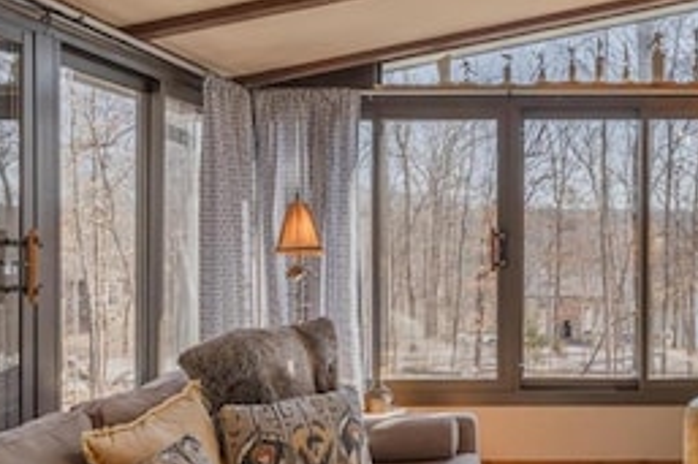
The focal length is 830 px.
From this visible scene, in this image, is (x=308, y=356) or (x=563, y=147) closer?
(x=308, y=356)

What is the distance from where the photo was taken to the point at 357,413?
3.00m

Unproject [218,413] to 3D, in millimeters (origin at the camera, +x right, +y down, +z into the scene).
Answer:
(-387, 581, 2846)

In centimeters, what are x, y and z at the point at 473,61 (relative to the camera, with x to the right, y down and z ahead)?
(69, -93, 449)

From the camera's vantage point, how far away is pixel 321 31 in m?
3.85

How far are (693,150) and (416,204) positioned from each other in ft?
5.06

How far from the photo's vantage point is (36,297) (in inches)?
115

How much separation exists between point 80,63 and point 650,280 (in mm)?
2858

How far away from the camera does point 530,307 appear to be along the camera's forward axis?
444cm

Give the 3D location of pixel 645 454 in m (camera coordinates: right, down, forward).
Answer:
(1.57, 1.19, 4.23)

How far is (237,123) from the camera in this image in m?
4.33

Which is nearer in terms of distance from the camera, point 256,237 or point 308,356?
point 308,356

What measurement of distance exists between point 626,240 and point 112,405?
2.75 meters

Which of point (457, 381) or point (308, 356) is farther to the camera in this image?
point (457, 381)

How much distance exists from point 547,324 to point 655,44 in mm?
1621

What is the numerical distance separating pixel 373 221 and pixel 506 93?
100 centimetres

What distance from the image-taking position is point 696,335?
13.9 feet

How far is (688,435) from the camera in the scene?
3.39 m

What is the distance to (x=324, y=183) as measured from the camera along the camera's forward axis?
14.6 ft

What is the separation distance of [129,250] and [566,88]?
2.24 metres

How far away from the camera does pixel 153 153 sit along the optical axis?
12.8 feet
